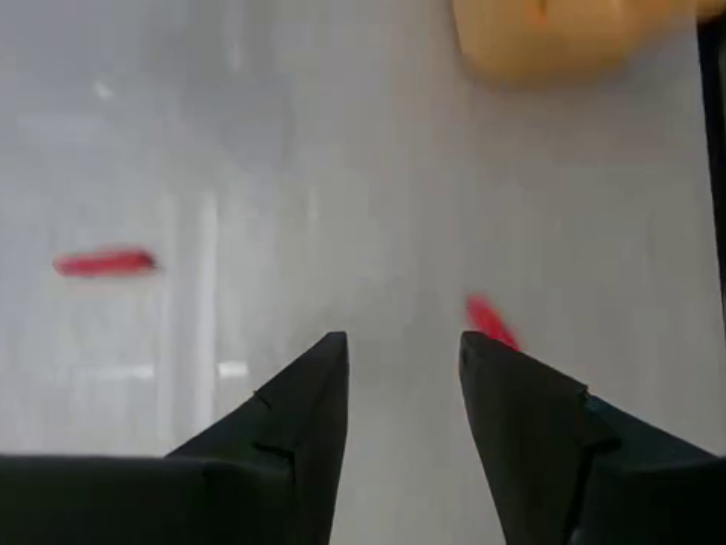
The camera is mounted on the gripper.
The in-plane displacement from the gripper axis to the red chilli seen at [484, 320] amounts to 66mm to the right and 71mm down.
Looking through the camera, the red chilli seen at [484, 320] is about 299mm away.
